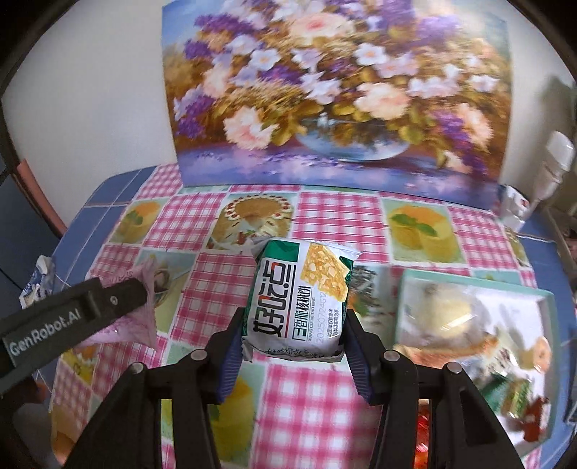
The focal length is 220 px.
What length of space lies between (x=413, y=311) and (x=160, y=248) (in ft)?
1.157

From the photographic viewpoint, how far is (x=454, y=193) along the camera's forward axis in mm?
296

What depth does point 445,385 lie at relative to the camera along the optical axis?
54 mm

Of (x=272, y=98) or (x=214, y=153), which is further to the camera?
(x=214, y=153)

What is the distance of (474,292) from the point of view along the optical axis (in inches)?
8.08

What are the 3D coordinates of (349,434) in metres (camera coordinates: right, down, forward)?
(0.053, 0.169, 0.151)

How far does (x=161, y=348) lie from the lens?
215 mm

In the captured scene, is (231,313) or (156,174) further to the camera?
(156,174)

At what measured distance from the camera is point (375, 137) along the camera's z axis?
0.278 m

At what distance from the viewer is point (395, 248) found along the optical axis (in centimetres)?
26.6

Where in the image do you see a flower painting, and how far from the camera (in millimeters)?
(335, 90), 245 millimeters

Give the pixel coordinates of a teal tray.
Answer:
(548, 306)

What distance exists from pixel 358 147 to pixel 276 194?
149 millimetres

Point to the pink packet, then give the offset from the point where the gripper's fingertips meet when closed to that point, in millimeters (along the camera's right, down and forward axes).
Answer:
[144, 317], offset (-94, 3, -17)

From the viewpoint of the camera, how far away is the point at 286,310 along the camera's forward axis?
10.7cm

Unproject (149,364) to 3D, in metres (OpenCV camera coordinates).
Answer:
(-0.171, 0.132, 0.202)

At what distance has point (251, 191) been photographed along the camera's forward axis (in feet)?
1.177

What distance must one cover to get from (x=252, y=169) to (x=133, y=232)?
0.252 metres

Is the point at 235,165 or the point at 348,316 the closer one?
the point at 348,316

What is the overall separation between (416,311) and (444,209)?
0.715 feet
